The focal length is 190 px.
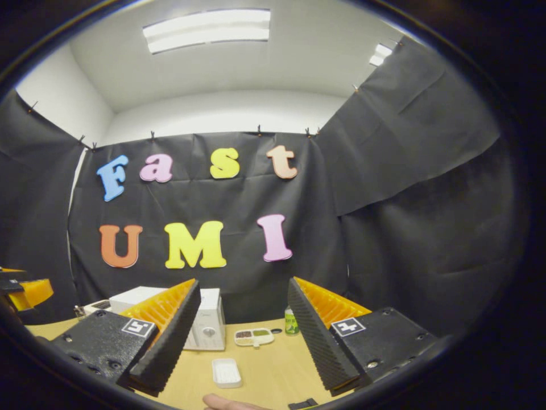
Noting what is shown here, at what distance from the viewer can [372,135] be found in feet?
2.627

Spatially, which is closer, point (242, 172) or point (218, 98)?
point (242, 172)

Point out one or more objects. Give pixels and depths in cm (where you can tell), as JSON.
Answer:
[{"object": "microwave", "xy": [208, 324], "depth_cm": 46.6}, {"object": "bottle", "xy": [290, 321], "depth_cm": 61.5}, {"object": "food dish", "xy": [254, 336], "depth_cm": 58.7}, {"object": "white tray", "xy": [226, 372]}]

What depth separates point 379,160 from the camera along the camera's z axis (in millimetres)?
790

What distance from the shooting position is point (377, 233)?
850mm

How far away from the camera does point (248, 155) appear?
3.986 feet

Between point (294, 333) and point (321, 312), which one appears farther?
point (294, 333)

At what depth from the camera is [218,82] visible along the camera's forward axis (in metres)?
1.725

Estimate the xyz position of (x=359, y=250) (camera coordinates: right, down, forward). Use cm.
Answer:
(53.5, 30.1, 98.4)

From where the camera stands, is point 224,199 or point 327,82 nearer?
point 224,199

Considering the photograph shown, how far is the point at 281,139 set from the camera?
132.7 cm

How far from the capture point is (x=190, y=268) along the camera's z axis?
0.904m

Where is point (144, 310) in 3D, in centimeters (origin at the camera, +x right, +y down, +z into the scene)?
(-7.5, 7.5, 7.4)

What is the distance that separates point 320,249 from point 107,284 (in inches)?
54.58

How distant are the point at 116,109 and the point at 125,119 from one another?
40.8cm

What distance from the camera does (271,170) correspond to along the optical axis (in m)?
1.209

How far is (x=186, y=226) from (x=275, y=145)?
89.1 cm

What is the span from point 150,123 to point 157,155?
0.948m
